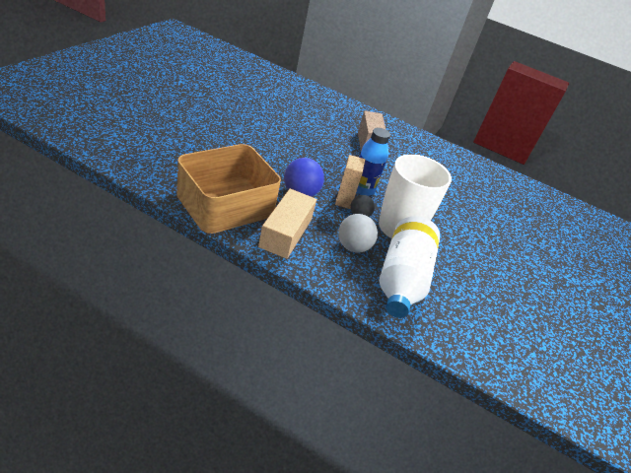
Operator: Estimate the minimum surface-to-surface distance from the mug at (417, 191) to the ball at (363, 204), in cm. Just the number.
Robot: 1.1
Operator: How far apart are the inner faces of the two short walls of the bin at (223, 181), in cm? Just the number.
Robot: 12.3
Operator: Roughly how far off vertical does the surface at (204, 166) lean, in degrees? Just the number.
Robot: 0
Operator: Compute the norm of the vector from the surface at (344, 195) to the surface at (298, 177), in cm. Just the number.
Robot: 8.7
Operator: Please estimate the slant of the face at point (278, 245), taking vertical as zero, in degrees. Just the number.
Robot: 0
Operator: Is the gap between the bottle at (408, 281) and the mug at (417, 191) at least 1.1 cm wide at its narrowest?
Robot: No
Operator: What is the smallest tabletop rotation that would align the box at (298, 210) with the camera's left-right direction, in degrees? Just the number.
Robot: 70
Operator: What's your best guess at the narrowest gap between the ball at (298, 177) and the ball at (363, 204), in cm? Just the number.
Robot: 5.4
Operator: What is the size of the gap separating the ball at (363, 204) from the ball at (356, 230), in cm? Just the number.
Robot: 3.3
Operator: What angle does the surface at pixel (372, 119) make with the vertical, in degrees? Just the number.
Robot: 89
